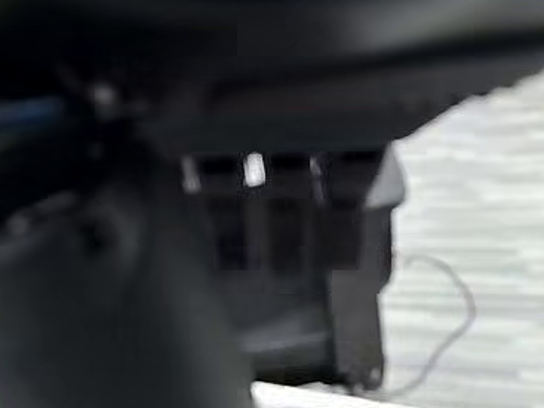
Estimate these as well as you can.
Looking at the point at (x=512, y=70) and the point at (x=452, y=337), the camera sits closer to the point at (x=512, y=70).
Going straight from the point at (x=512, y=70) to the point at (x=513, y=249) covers 143.6 cm.
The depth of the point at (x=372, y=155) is 10.7 cm.
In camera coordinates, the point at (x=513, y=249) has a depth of 131.2 cm.
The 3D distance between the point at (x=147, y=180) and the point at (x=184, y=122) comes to 1.0 cm.
